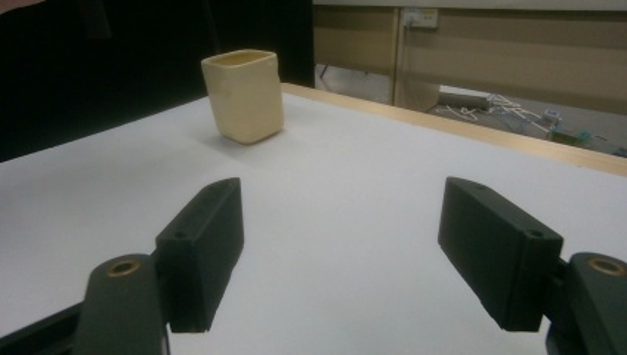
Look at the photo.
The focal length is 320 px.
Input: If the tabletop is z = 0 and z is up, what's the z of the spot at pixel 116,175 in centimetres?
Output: 0.0 centimetres
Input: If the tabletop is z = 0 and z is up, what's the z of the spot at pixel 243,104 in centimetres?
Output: 5.8 centimetres
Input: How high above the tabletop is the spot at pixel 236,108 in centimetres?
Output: 5.4 centimetres
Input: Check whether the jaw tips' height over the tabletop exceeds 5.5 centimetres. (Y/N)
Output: Y
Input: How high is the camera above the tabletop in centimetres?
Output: 19.6 centimetres
